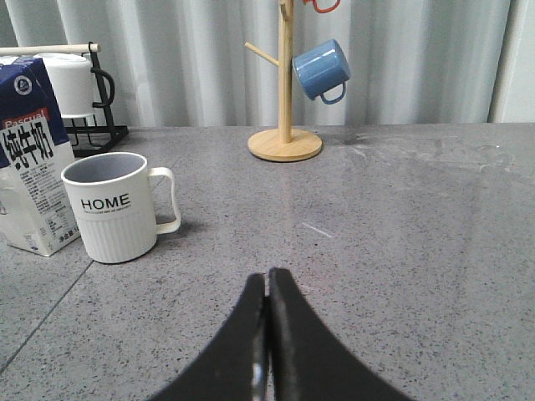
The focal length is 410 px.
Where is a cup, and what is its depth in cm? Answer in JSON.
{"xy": [111, 210], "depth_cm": 40.3}
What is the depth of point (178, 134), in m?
0.80
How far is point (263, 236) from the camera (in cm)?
46.5
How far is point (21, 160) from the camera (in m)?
0.41
